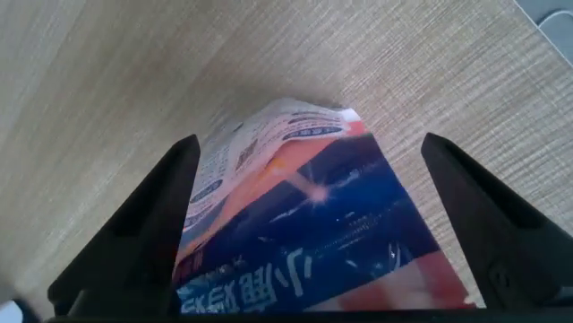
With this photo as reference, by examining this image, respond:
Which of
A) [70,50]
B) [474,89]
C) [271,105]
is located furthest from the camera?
[70,50]

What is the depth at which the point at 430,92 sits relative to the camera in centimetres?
17.5

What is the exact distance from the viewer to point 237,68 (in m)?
0.206

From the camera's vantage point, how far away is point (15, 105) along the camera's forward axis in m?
0.276

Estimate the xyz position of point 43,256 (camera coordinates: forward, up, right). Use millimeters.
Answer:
(311, -102, -260)

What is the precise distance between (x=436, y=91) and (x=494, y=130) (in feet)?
0.133

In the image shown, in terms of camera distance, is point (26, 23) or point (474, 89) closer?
point (474, 89)

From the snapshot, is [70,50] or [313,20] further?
[70,50]

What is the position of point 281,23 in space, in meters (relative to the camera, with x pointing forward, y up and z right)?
(0.191, 0.089, -0.003)

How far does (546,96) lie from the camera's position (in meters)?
0.164

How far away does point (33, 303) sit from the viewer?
334 millimetres

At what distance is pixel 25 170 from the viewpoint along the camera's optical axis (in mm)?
291

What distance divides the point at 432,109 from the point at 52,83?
0.308 metres

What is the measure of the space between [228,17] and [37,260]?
1.086ft

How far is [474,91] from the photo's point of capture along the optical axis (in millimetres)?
170

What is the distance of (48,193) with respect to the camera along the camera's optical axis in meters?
0.288

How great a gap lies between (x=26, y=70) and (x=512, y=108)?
14.98 inches

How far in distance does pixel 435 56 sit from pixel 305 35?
80 mm

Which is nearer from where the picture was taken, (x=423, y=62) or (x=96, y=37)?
(x=423, y=62)

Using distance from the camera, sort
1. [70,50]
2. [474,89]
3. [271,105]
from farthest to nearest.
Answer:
[70,50] → [271,105] → [474,89]

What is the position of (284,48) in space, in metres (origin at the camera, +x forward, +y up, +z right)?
(0.194, 0.074, -0.001)

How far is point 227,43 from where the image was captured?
20.4 cm

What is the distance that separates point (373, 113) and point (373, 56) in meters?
0.035
